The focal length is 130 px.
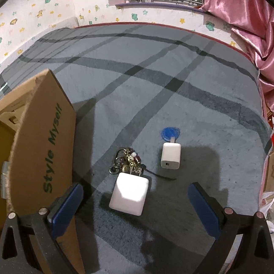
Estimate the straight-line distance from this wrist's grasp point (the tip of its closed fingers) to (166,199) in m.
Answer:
0.06

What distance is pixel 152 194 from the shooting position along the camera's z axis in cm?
16.5

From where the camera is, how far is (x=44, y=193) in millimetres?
103

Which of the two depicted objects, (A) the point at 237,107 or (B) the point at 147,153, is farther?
(A) the point at 237,107

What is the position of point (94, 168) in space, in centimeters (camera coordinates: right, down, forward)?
(-6.5, 4.8, 18.7)

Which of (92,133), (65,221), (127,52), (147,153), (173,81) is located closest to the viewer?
(65,221)

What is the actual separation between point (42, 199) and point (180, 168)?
0.18m

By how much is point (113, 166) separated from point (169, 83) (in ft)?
0.74

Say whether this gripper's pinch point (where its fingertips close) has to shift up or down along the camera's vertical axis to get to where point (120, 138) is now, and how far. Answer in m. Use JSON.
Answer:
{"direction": "up", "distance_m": 0.042}

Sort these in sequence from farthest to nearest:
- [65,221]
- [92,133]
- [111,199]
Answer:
[92,133] → [111,199] → [65,221]

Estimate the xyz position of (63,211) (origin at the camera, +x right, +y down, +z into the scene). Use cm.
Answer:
(-4.9, 4.8, 6.6)

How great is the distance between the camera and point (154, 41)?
0.44m

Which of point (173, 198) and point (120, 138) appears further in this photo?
point (120, 138)

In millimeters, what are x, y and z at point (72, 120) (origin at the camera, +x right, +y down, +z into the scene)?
(-116, -32, 212)

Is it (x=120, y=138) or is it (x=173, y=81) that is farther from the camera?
(x=173, y=81)

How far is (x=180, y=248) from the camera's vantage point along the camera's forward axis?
4.42 inches

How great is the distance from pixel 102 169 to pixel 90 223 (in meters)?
0.08

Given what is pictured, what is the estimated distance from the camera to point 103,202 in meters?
0.16

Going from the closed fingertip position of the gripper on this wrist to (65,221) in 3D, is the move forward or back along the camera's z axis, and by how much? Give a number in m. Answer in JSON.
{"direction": "back", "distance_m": 0.061}

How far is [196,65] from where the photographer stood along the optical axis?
327mm

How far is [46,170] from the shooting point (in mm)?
120

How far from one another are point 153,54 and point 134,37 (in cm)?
22.9

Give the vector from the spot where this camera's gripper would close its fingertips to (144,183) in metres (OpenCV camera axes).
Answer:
(0.009, 0.013, 0.033)

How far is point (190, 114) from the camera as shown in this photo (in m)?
0.23

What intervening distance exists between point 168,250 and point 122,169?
134 millimetres

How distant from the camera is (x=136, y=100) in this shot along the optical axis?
25.7cm

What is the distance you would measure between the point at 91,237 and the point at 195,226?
0.467 feet
